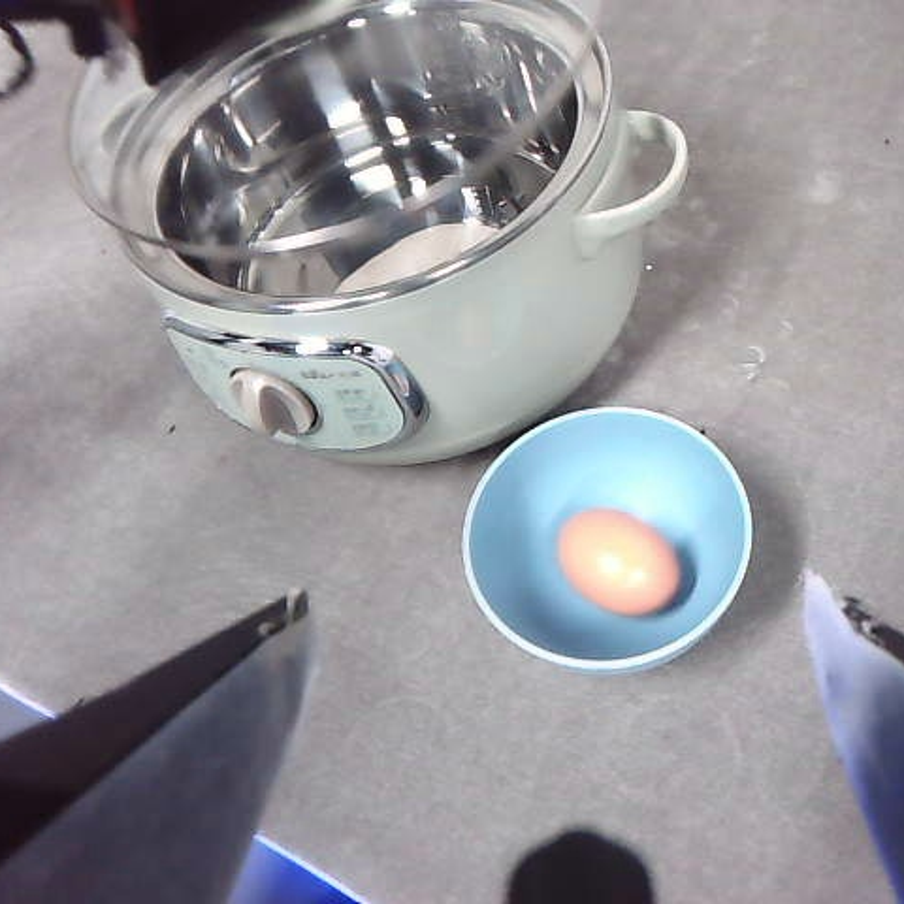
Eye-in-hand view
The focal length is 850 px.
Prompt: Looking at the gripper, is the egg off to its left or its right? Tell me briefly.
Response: Going by the photo, right.

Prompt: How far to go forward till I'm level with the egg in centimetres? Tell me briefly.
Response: The egg is 20.7 centimetres ahead.

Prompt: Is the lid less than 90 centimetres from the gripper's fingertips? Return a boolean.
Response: true

